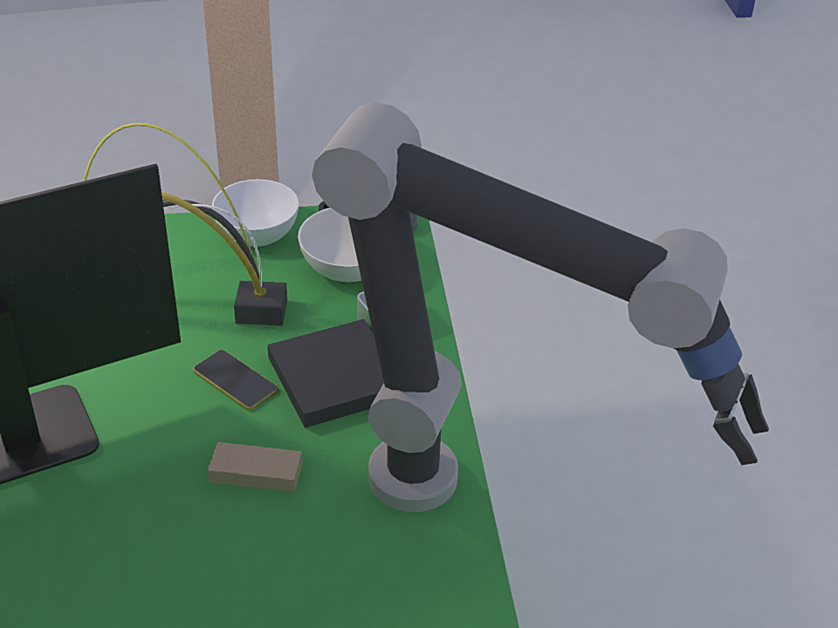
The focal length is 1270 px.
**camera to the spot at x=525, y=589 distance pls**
2.72 m.

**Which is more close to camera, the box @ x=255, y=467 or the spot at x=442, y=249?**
The box @ x=255, y=467.

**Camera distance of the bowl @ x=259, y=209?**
2.47 m.

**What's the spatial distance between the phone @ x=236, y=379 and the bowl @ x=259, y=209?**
0.47 m.

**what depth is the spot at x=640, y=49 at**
4.53 m.

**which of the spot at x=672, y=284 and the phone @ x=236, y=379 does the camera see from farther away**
The phone @ x=236, y=379.

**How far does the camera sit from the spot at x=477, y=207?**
1.57 m.

